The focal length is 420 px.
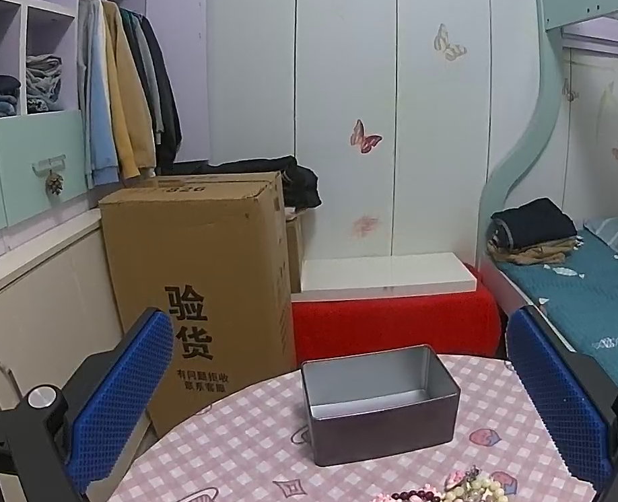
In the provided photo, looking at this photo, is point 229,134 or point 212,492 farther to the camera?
point 229,134

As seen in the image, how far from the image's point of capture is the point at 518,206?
1.653m

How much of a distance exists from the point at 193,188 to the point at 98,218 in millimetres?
289

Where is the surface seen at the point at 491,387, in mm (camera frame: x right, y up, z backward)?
(218, -174, -458)

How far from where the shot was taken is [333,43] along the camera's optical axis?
147.6 centimetres

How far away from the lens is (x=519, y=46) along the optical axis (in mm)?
1423

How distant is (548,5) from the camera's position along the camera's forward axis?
1.277 meters

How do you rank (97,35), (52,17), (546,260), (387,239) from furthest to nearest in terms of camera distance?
(387,239) > (546,260) > (97,35) > (52,17)

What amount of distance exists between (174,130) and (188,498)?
1354 mm

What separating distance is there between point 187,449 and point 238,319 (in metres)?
0.667

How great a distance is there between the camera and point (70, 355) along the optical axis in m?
0.857

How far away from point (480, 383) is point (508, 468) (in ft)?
0.467

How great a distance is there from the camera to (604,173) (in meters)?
1.576

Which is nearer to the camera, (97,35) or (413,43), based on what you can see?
(97,35)

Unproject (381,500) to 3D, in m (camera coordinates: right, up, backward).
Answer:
(0.057, -0.222, -0.315)

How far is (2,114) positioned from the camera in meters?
0.724

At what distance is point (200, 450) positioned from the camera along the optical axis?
39.7 centimetres

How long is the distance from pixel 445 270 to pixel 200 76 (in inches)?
47.98

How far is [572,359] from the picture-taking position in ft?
0.261

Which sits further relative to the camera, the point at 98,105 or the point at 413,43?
the point at 413,43

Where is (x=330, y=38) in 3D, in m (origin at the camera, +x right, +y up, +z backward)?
(0.073, 0.821, -1.471)

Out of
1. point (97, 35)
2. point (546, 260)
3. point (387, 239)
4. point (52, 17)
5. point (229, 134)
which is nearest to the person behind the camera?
point (52, 17)

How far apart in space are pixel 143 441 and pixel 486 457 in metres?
1.190
